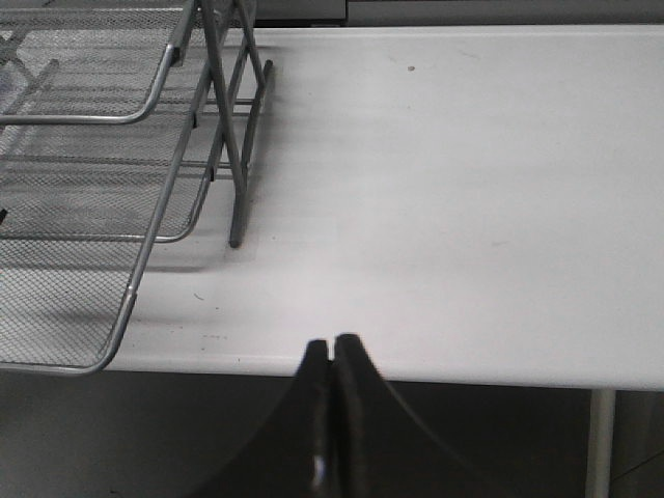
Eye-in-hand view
> distance from camera to the spot at pixel (495, 130)? Use millimeters. No need to be exact. Tell me briefly.
Estimated at 560 mm.
> What is the depth value of the spot at pixel (272, 172)? Use millimeters. No need to be exact. Tell me briefly.
537 mm.
> Is the spot at pixel (384, 227) at less than 300 mm from the camera? Write 1 for yes and 0 for no.
0
